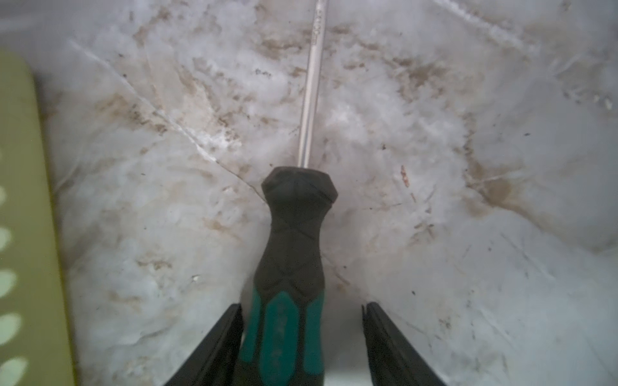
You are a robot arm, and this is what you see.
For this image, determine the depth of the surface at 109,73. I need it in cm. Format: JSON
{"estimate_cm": 10.0}

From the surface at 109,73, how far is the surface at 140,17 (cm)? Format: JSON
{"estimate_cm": 2.9}

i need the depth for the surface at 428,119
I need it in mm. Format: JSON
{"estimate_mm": 99}

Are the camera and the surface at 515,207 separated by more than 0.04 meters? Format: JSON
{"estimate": true}

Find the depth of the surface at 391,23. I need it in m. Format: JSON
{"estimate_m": 0.100}

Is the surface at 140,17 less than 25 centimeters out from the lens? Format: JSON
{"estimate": true}

